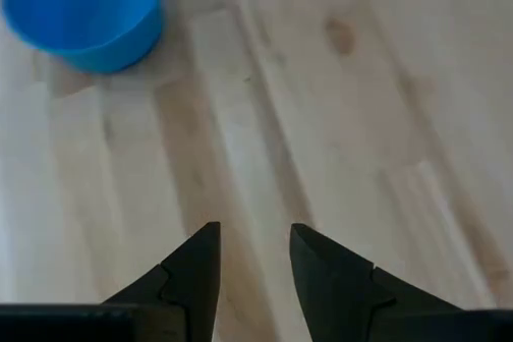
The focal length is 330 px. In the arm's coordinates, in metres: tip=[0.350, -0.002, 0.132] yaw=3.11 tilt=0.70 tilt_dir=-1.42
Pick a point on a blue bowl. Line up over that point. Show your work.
Blue bowl: at (98, 32)
Where the gripper would land: (272, 274)
Gap right in the picture ≈ -0.137 m
Gap up in the picture ≈ 0.202 m
Picture right, in the arm's axes = (cos(yaw), sin(yaw)) = (cos(3.11), sin(3.11)) = (-1.000, 0.032)
Picture up, in the arm's axes = (-sin(yaw), cos(yaw)) = (-0.032, -1.000)
Move = gap right × picture right + gap up × picture up = -0.137 × (-1.000, 0.032) + 0.202 × (-0.032, -1.000) = (0.131, -0.206) m
Goal = tip + move = (0.350, -0.002) + (0.131, -0.206) = (0.481, -0.208) m
Length of the move = √(0.131² + (-0.206)²) = 0.244 m
Already lined up (within 0.02 m)? 0.244 ≥ 0.02, so no
